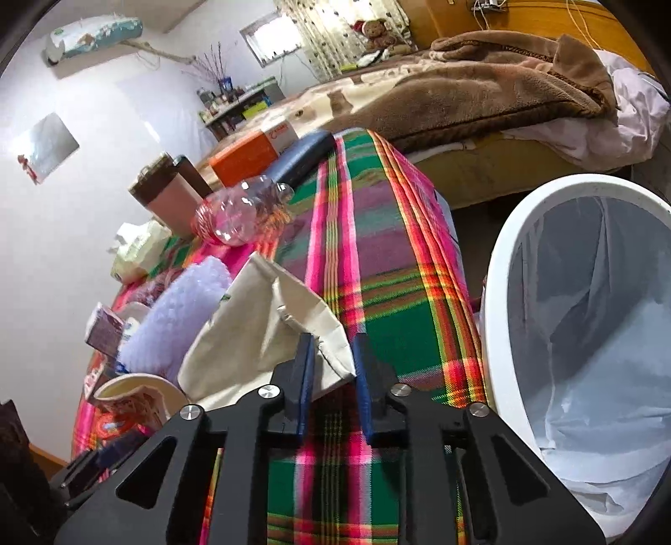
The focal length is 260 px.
| camera proximity the point at x=503, y=370 vs the bin near x=495, y=268 | point at x=503, y=370 |
| camera depth of the point at x=189, y=332 (cm) | 13 |
| the point at x=413, y=413 distance from lens (cm) | 7 |
| the point at x=266, y=354 z distance from camera (cm) | 12 |
| depth at the point at x=523, y=427 (cm) | 7 |
